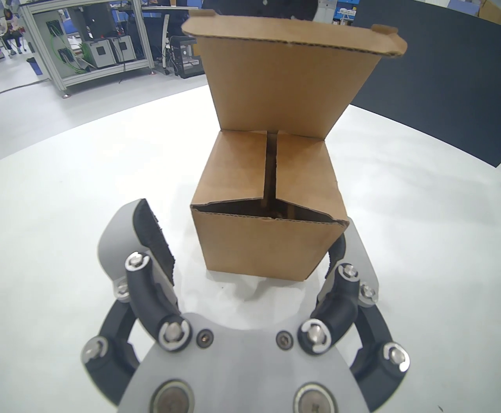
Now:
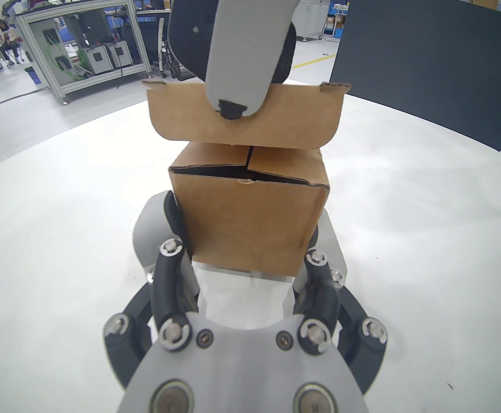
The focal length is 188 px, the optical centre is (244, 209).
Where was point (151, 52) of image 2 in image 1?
[155, 48]
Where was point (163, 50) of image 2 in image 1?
[167, 46]
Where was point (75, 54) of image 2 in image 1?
[78, 46]
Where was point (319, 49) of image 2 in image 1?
hidden
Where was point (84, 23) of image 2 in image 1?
[88, 16]
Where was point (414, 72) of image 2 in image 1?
[418, 82]
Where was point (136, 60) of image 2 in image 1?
[139, 55]
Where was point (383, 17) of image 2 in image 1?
[390, 25]
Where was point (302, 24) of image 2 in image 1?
hidden
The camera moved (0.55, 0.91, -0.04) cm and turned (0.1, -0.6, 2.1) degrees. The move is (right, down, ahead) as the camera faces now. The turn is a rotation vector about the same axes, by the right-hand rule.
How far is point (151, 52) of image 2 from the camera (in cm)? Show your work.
Same point in image 1: (155, 48)
Lens distortion: too large to triangulate
Depth ~ 262.4 cm
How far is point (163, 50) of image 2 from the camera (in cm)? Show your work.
Same point in image 1: (167, 46)
Lens distortion: too large to triangulate
Depth ~ 249.2 cm
